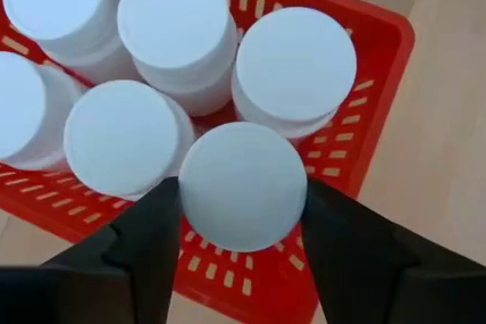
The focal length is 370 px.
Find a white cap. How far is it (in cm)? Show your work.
Location: (242, 180)
Edge pixels: (179, 187), (306, 187)
Size in pixels = 306 - 179 = 127 px
Physical size ~ 3.3 cm
Distance from the camera = focal length * physical size / size in pixels = 370 * 3.3 / 127 = 9.6 cm
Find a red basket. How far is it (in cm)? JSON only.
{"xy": [254, 285], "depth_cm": 11.8}
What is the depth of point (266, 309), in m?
0.11
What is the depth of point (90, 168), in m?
0.10
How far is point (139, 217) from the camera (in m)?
0.08
